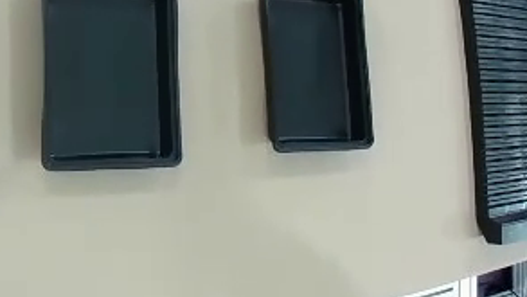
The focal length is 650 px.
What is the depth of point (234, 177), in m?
0.691
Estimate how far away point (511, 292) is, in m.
1.978
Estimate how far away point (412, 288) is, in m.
0.792
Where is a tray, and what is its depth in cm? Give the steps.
Location: (108, 22)
Edge pixels: (46, 70), (178, 69)
Size in the image = √((178 − 46)² + (70 − 69)²) = 132 px
Physical size ≈ 12.9 cm
Distance from the camera = focal length × physical size / size in the image = 650 × 12.9 / 132 = 63.5 cm
